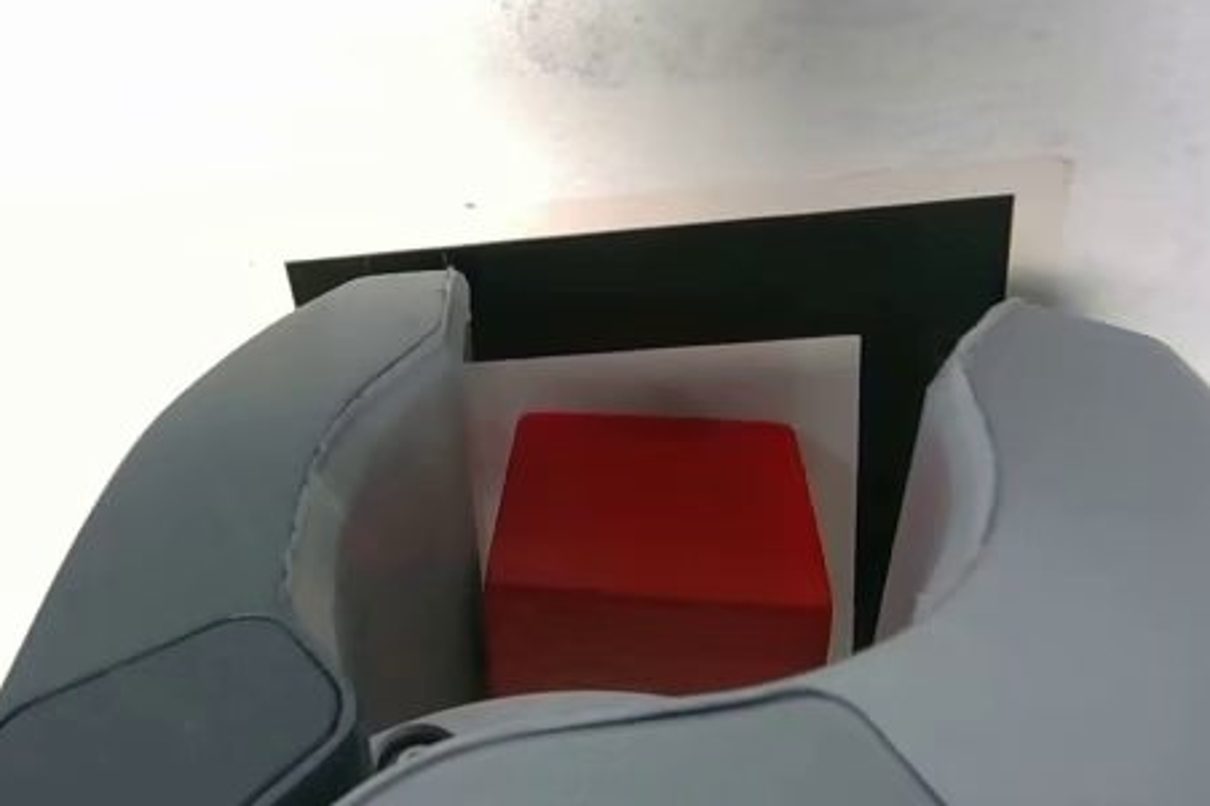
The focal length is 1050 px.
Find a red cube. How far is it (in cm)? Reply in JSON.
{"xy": [657, 563], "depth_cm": 12.5}
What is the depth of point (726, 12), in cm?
12.6
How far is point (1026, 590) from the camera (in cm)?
6.7
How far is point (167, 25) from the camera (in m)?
0.137
